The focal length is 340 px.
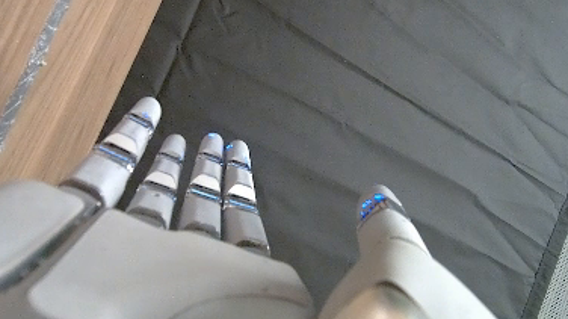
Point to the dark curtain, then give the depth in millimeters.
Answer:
(429, 34), 600 millimeters

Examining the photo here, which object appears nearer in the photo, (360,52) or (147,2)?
(147,2)

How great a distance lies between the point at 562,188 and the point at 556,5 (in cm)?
31.6

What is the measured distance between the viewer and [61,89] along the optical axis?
268 mm

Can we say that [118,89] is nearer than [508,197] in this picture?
Yes

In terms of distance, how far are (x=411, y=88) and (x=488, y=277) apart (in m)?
0.35

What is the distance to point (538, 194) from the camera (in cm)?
67.8

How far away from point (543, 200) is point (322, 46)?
1.643 ft

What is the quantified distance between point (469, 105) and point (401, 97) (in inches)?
5.29

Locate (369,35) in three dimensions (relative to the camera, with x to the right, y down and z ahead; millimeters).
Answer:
(137, -189, 567)

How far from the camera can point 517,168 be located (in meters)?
0.66

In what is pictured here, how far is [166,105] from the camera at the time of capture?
1.560 feet

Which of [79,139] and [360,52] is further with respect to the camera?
[360,52]

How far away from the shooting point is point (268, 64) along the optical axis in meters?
0.52

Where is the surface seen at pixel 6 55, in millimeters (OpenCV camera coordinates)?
(-160, -55, 179)

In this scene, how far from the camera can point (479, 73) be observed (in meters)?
0.63

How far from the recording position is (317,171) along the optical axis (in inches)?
21.59

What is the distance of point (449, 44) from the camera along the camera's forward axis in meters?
0.61
